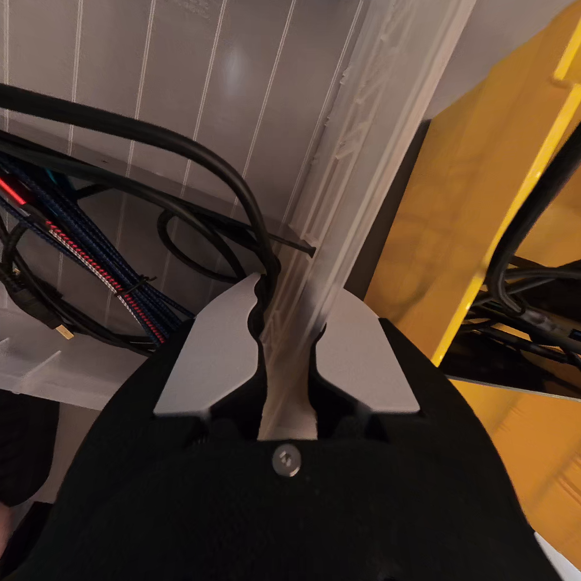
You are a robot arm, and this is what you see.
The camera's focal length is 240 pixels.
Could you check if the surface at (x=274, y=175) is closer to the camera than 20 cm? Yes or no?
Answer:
yes
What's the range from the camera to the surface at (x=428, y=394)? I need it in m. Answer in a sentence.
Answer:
The range from the camera to the surface at (x=428, y=394) is 0.068 m.
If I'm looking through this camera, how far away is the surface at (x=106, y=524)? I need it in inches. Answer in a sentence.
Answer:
The surface at (x=106, y=524) sits 1.6 in from the camera.
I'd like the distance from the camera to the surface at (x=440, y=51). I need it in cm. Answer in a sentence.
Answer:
The surface at (x=440, y=51) lies at roughly 6.6 cm from the camera.
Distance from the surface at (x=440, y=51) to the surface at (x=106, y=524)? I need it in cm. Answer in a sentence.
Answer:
The Euclidean distance from the surface at (x=106, y=524) to the surface at (x=440, y=51) measures 12.9 cm.
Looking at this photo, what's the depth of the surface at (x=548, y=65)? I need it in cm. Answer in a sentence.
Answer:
The z-distance from the camera to the surface at (x=548, y=65) is 7.7 cm.
